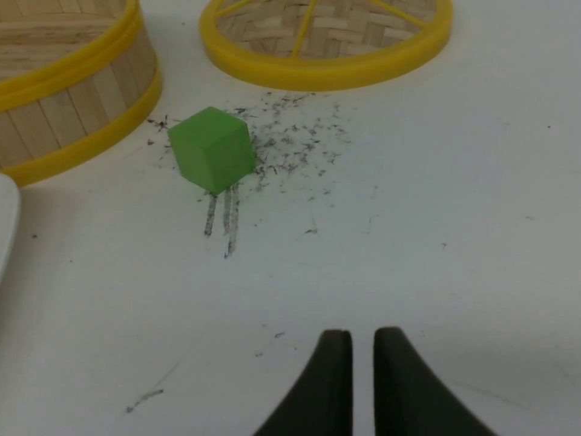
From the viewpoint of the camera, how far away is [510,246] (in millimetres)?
284

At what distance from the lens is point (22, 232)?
337mm

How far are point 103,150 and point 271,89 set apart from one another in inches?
5.20

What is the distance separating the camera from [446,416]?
0.078m

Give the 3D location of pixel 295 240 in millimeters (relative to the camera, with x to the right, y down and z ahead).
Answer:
(3, 13, 306)

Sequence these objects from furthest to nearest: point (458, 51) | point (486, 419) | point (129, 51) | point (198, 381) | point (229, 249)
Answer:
1. point (458, 51)
2. point (129, 51)
3. point (229, 249)
4. point (198, 381)
5. point (486, 419)

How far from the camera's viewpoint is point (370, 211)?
316 mm

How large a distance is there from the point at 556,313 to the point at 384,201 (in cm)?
11.4

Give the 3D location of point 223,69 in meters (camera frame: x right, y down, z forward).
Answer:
(-0.055, -0.121, 0.458)

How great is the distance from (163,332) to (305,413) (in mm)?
200

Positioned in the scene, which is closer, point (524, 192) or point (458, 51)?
point (524, 192)

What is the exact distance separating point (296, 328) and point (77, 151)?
0.205m

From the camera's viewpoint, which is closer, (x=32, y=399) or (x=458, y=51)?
(x=32, y=399)

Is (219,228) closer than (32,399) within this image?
No

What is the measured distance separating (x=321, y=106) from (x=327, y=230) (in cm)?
13.3

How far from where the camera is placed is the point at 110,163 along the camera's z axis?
0.379 metres

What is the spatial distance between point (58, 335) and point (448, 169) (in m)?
0.235

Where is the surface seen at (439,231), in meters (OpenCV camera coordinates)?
(0.083, 0.007, 0.298)

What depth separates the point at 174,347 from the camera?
0.262 m

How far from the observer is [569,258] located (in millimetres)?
273

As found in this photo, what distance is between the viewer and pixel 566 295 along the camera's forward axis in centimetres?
25.6

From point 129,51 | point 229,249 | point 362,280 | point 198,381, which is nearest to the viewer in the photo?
point 198,381

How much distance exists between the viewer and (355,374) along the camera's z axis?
23.9 centimetres
